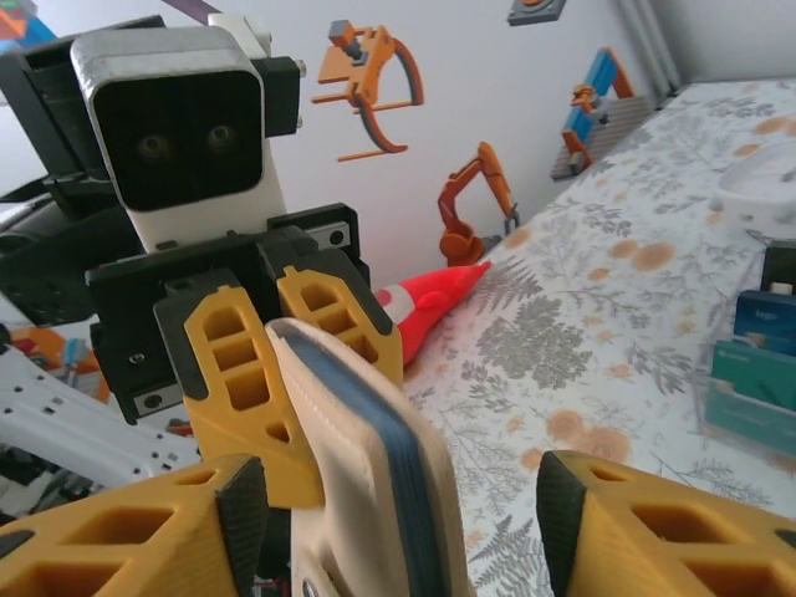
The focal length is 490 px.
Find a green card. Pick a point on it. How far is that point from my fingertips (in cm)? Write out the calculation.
Where the fingertips would meet: at (402, 476), depth ≈ 9.4 cm
Green card: at (753, 374), depth ≈ 30.6 cm
Forward = object depth − fingertip depth = 30.6 − 9.4 = 21.2 cm
Right of the fingertips ≈ 22.3 cm
Down from the fingertips ≈ 1.5 cm
Distance = √(forward² + right² + down²) = √(21.2² + 22.3² + 1.5²) = 30.8 cm
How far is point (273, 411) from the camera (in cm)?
12.4
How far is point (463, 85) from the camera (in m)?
0.70
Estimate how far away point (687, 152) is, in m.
0.58
